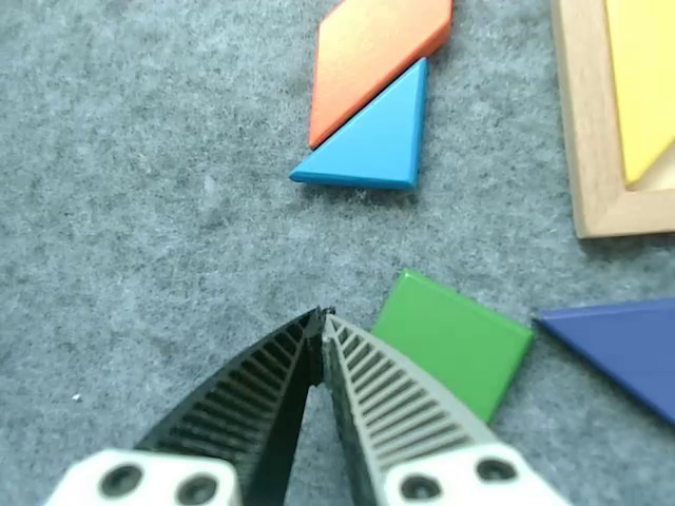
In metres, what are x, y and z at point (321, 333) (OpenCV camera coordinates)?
(-0.004, 0.020, 0.119)

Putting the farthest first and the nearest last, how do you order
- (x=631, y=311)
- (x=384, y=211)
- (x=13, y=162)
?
1. (x=13, y=162)
2. (x=384, y=211)
3. (x=631, y=311)

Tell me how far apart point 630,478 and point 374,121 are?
0.110m

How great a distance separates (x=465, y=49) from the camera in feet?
0.427

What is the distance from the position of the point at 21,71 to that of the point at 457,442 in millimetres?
172

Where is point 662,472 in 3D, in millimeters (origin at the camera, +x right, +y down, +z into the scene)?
(80, 54, 117)

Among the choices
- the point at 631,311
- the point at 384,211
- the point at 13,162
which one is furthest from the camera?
the point at 13,162

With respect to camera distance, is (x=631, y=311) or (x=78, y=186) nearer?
(x=631, y=311)

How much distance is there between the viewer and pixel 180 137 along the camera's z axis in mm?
144

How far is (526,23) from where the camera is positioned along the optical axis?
0.419 ft

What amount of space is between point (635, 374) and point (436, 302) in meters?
0.048

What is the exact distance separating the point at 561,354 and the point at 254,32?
124mm

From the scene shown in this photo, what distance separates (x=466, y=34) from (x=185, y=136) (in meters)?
0.086

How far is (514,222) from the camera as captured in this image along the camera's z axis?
0.126 meters

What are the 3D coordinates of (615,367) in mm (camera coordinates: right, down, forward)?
(65, 27, 112)

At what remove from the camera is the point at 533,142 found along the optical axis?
0.413 ft

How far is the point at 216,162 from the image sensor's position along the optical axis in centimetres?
14.1

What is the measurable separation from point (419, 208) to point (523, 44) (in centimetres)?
5.1

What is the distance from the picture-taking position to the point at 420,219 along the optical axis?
0.130 meters

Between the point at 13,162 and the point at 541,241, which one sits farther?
the point at 13,162

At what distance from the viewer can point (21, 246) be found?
0.500 ft

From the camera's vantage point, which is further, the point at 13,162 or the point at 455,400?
the point at 13,162

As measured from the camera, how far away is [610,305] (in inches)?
4.54
